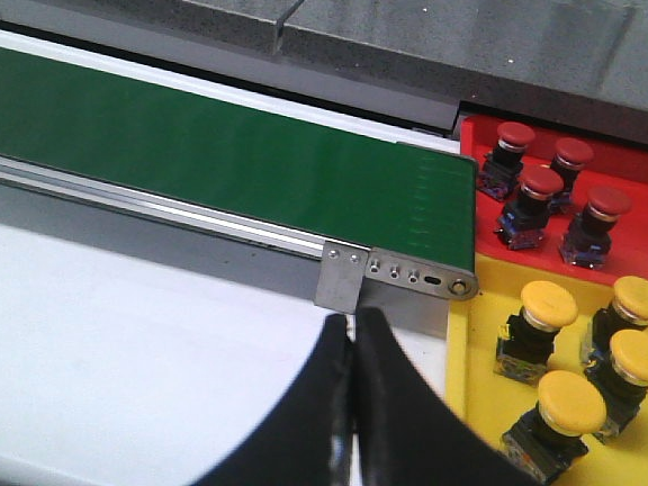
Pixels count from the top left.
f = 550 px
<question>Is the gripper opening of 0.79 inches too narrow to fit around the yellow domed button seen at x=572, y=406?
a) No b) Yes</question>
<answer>b)</answer>
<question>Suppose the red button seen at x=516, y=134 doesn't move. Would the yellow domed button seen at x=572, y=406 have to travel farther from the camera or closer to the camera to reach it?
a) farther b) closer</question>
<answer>a)</answer>
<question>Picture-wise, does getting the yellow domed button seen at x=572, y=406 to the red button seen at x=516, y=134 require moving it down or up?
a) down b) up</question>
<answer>b)</answer>
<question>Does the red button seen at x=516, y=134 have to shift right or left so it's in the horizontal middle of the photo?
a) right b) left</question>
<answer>b)</answer>
